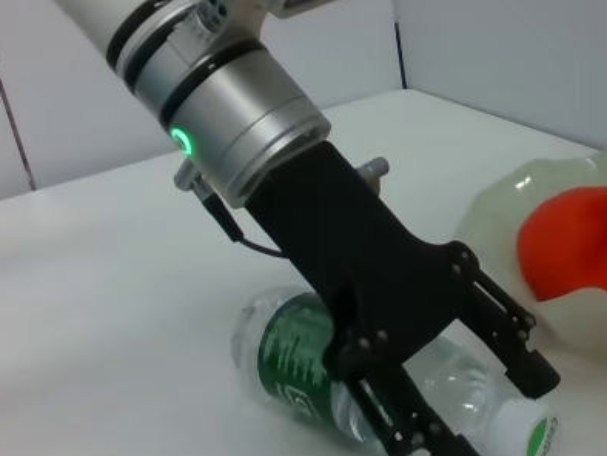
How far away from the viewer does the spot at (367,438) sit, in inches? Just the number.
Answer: 16.9
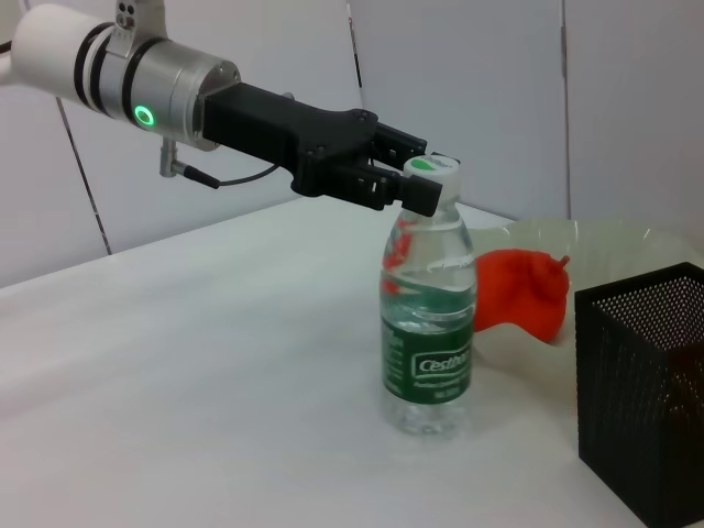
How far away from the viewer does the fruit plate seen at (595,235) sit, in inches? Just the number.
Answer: 23.5
